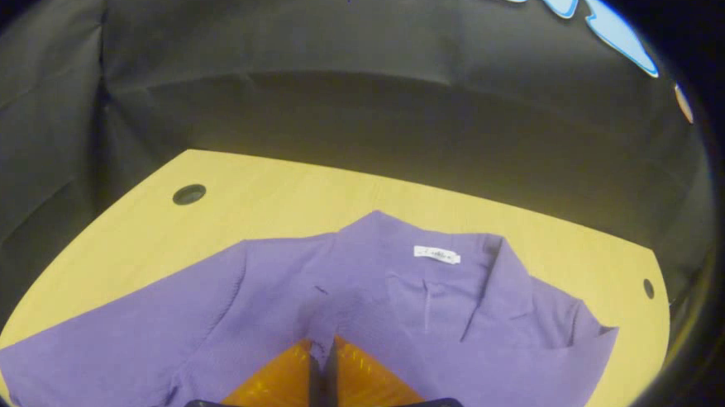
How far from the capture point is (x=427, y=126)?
1.049 feet

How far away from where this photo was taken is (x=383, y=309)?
0.200m

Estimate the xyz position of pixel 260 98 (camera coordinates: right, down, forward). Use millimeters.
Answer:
(-141, -178, 341)

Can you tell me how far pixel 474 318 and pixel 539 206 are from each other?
0.259 m

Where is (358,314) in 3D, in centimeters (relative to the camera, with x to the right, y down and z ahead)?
(-0.1, 9.9, 19.4)

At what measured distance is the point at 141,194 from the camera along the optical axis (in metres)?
0.311

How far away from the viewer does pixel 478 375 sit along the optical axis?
0.151m

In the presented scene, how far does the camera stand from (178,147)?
457mm

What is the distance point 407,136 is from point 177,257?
322mm

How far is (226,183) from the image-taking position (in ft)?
1.127

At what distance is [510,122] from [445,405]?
33.3 cm

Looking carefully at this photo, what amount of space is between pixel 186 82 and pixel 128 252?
0.337 metres

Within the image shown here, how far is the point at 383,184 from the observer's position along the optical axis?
0.367 meters

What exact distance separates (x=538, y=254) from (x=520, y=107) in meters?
0.203

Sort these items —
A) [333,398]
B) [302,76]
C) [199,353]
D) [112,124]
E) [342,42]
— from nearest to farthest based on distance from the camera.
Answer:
[333,398] → [199,353] → [342,42] → [302,76] → [112,124]

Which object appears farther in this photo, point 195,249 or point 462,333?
point 195,249

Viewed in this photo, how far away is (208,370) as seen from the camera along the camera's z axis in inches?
5.10

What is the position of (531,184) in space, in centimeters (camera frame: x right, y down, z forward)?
(24.8, -3.7, 33.0)

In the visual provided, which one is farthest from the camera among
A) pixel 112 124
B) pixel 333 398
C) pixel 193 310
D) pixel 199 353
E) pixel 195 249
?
pixel 112 124

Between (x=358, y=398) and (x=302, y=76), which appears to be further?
(x=302, y=76)

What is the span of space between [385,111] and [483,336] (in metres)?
0.299

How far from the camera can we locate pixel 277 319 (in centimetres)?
18.1

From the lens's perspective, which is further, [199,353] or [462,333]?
[462,333]
